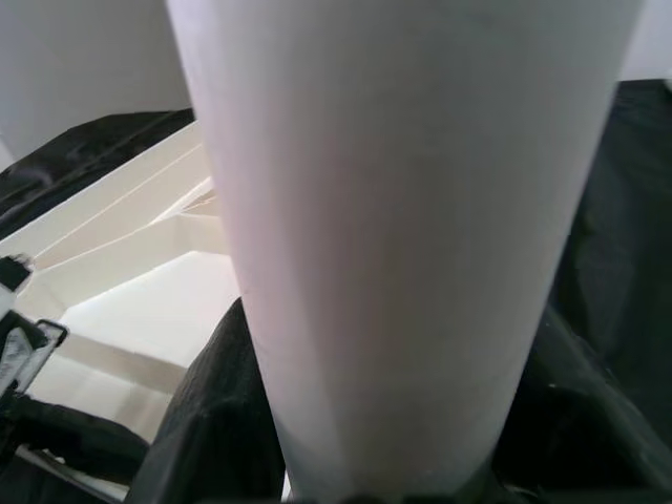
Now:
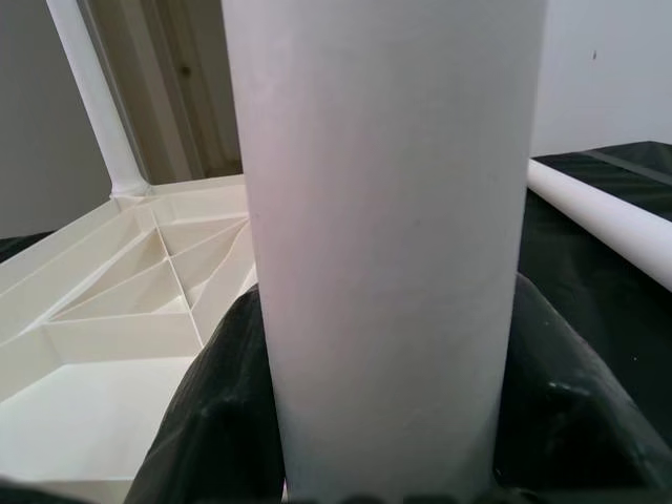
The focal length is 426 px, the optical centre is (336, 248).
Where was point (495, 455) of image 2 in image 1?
on the gripper
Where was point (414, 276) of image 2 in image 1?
out of view
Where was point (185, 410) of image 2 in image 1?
on the gripper
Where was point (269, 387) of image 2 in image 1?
on the gripper
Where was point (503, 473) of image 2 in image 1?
on the gripper
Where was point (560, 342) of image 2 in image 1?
on the gripper
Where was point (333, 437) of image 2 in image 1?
out of view
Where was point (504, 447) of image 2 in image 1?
on the gripper
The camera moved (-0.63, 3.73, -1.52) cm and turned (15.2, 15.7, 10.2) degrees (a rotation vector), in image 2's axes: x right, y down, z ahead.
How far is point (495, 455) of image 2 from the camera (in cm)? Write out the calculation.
Match in image 1: it moves with the camera, so can't triangulate
Estimated depth ≈ 6.3 cm
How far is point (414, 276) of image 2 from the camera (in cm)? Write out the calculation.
Match in image 1: out of view, so can't triangulate
Estimated depth ≈ 5.2 cm
